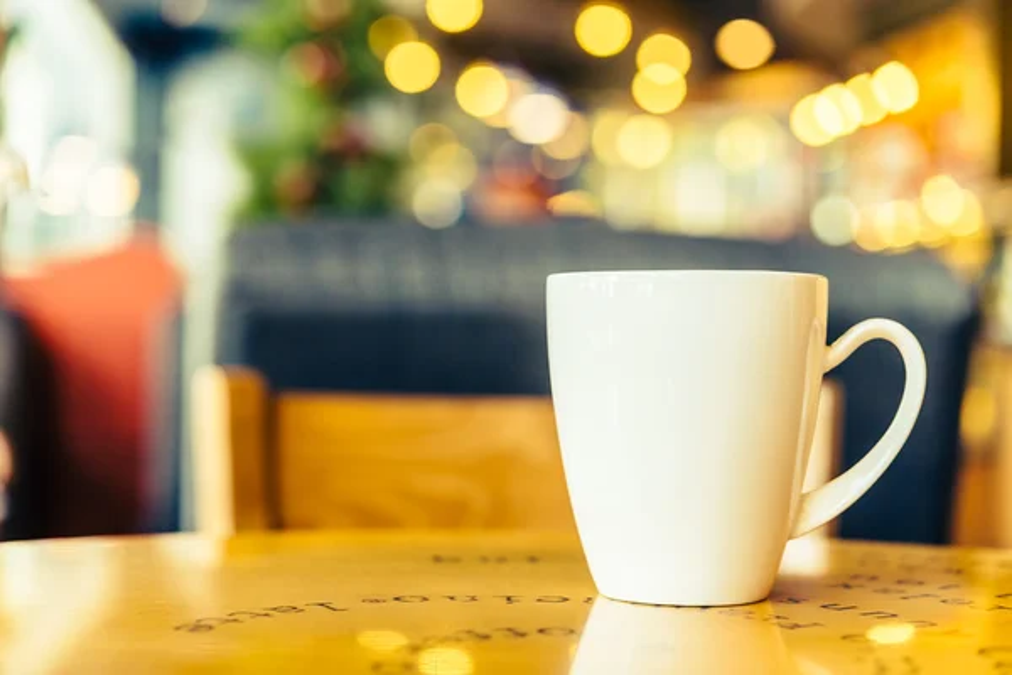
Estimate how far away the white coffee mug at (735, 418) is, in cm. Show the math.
Opposite edges: (550, 381), (927, 381)
Physical size ≈ 11.8 cm
Size in pixels = 927 − 550 = 377 px
Focal length ≈ 2210 px
Depth = focal length × physical size ÷ size in pixels = 2210 × 11.8 ÷ 377 = 69.2 cm
